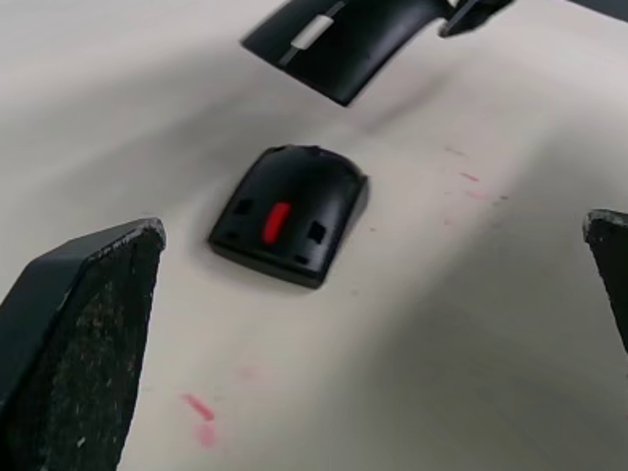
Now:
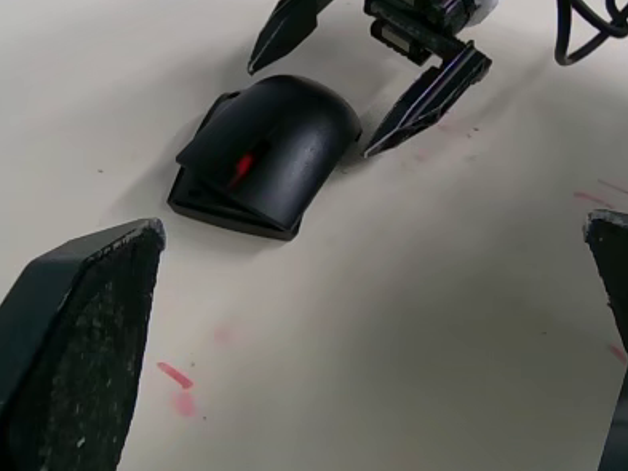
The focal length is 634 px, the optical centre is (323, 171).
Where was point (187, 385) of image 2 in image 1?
[209, 418]
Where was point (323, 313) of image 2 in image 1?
[345, 361]
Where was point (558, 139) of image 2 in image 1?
[586, 213]
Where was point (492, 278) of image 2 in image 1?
[513, 340]
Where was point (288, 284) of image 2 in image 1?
[313, 331]
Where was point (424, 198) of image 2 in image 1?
[450, 260]
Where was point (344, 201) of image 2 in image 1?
[372, 257]
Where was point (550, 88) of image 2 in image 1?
[580, 164]
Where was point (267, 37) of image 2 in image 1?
moved
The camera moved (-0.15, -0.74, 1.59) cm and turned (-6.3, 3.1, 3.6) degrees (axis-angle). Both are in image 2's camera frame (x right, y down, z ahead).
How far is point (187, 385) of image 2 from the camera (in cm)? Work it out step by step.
Same point in image 1: (209, 418)
Lens distortion: small
Without the rotation = (209, 418) rotated by (6.3, -3.1, -3.6) degrees = (191, 350)
Parallax in y = 350 - 385 = -35 px
Pixels from centre = 350 - 171 = 179 px
Depth = (focal length * move down - pixels from centre * move ahead) / parallax = (634 * (-0.74) - 179 * 1.59) / (-35) = (-469.16 - 284.61) / (-35) = -753.77 / (-35) = 21.5 cm
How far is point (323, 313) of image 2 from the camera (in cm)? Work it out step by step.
Same point in image 1: (345, 361)
Lens distortion: small
Without the rotation = (345, 361) rotated by (6.3, -3.1, -3.6) degrees = (320, 286)
Parallax in y = 286 - 313 = -27 px
Pixels from centre = 286 - 171 = 115 px
Depth = (focal length * move down - pixels from centre * move ahead) / parallax = (634 * (-0.74) - 115 * 1.59) / (-27) = (-469.16 - 182.85) / (-27) = -652.01 / (-27) = 24.1 cm
